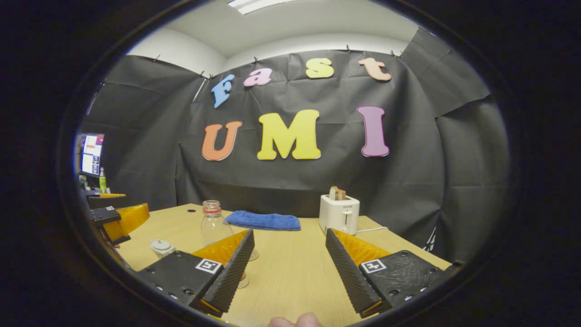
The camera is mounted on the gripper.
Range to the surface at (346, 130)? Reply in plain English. The camera is 67.8cm from the surface at (346, 130).
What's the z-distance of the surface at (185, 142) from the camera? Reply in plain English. It's about 100.6cm away.
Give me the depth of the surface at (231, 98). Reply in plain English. About 101.3cm from the camera.
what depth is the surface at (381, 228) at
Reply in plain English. Estimated at 48.6cm.
